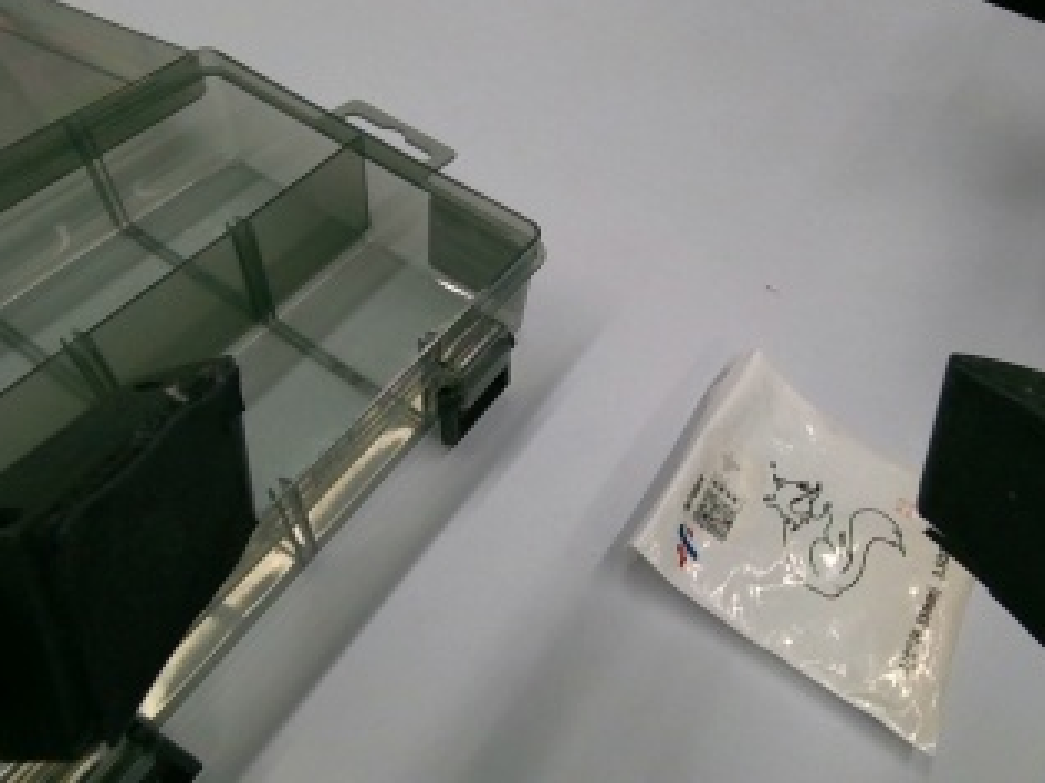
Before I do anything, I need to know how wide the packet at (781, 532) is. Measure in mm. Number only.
85
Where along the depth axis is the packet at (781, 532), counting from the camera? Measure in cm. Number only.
20.0
